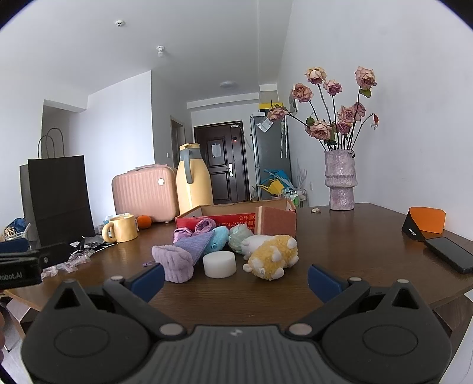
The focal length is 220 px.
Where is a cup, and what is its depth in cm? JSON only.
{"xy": [122, 227], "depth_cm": 65.5}
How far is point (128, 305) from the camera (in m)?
0.070
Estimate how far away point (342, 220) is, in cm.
66.2
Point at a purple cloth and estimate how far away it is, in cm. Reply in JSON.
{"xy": [206, 224], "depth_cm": 55.5}
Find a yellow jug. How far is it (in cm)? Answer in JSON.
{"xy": [192, 179], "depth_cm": 80.2}
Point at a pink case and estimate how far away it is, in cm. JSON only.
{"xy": [147, 190], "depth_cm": 86.9}
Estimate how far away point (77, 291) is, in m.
0.068
